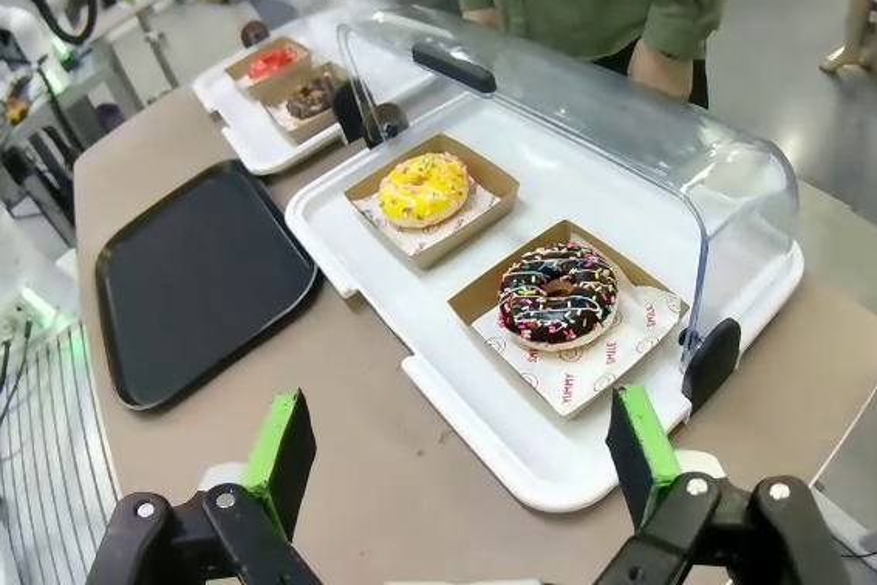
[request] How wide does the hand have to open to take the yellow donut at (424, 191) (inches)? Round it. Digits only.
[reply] 3
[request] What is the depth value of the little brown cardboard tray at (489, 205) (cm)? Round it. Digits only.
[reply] 54
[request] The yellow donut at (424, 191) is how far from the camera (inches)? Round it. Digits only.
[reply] 20
